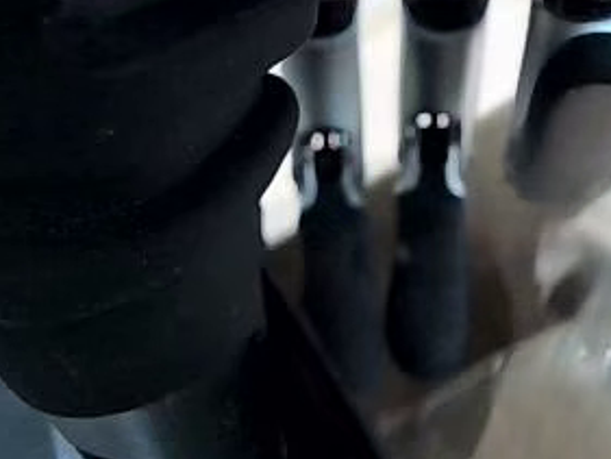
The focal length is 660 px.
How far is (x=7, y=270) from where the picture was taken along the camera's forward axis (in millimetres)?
60

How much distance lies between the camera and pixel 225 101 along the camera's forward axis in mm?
64

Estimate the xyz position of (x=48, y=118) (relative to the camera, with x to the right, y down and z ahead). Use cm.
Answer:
(-1.8, -0.8, 4.8)

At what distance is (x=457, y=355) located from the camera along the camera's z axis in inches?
4.47

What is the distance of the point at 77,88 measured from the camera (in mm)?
46

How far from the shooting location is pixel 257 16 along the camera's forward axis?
2.46 inches

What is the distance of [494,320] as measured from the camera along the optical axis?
0.387ft

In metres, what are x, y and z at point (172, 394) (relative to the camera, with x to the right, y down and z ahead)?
(-0.013, 0.017, 0.068)

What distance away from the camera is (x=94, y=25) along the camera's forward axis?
0.043 metres

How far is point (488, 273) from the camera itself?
12.0 centimetres

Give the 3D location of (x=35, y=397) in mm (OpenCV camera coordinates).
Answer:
(-26, 16, 66)

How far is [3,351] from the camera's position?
6.3cm
